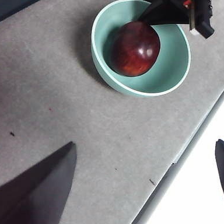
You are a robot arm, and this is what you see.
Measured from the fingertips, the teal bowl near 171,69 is 21.1 cm away.
